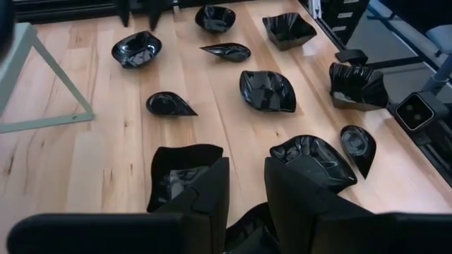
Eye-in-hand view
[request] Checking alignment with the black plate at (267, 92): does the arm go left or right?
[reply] Right
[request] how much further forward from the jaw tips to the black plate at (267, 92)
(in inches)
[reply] 10.4 inches
